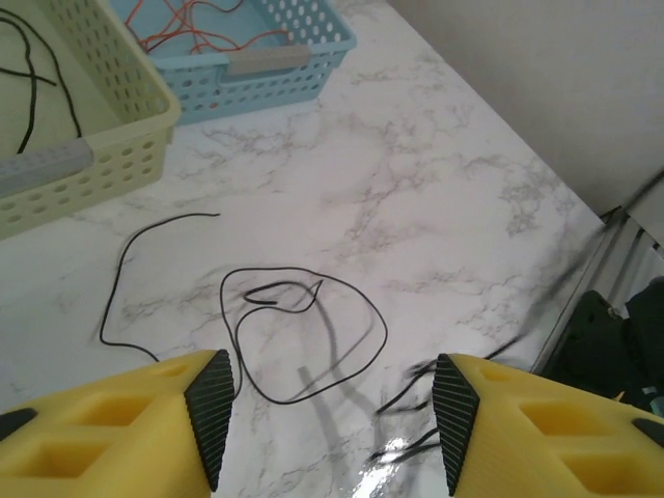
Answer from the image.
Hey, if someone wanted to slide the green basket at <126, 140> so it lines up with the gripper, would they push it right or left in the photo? right
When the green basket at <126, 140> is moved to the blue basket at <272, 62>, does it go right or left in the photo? right
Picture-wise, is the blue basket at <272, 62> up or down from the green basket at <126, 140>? up
